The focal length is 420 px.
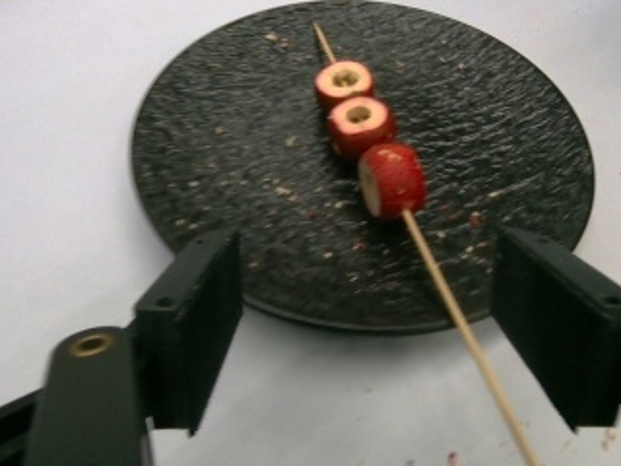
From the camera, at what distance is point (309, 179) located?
0.192 metres

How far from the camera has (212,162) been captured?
0.190 metres

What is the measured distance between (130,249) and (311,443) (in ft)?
0.354

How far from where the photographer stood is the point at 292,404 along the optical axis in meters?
0.147

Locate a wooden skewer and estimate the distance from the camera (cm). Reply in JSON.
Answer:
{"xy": [455, 311], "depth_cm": 14.1}

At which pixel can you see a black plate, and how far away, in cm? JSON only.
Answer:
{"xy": [224, 146], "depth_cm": 19.7}

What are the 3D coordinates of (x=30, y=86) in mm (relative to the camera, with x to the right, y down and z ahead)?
(-157, -82, 239)

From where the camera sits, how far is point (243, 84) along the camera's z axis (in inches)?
8.71

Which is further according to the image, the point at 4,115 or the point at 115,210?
the point at 4,115

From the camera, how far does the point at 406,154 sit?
16.3 cm

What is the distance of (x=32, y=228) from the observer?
187 mm

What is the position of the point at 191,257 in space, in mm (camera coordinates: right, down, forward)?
(-24, 5, 85)

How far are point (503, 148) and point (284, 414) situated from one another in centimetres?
15.6

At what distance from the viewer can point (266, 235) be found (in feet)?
0.557

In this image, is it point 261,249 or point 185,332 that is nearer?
point 185,332

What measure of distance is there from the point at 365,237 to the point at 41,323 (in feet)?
0.425

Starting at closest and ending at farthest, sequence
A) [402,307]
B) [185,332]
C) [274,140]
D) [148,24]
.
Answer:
[185,332] → [402,307] → [274,140] → [148,24]

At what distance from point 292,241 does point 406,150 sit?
5.8 centimetres

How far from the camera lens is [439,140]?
8.19 inches
